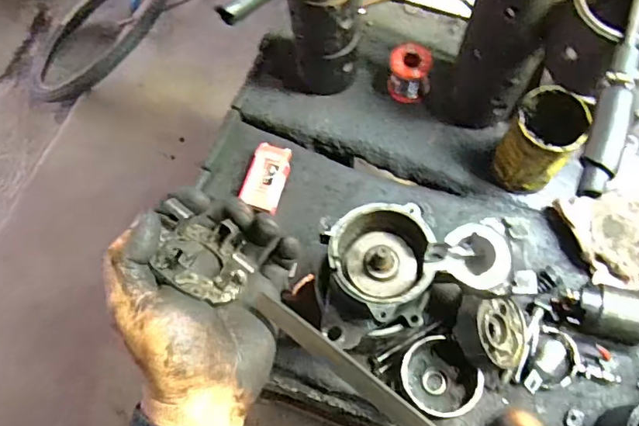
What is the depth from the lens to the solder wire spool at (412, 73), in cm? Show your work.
Opposite edges: (410, 42), (410, 104)
Real size across the line of sight ≈ 7.7 cm
Size in the image = 104 - 42 = 62 px
Focal length ≈ 500 px
Depth = focal length · real size / size in the image = 500 · 7.7 / 62 = 62.1 cm
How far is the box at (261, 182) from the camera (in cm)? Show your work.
Opposite edges: (277, 146), (254, 209)
Real size across the line of sight ≈ 8.1 cm
Size in the image = √((277 - 254)² + (209 - 146)²) = 67 px
Depth = focal length · real size / size in the image = 500 · 8.1 / 67 = 60.4 cm
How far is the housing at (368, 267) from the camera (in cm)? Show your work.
Opposite edges: (357, 207), (356, 347)
Real size across the line of sight ≈ 12.5 cm
Size in the image = √((357 - 356)² + (347 - 207)²) = 140 px
Depth = focal length · real size / size in the image = 500 · 12.5 / 140 = 44.6 cm
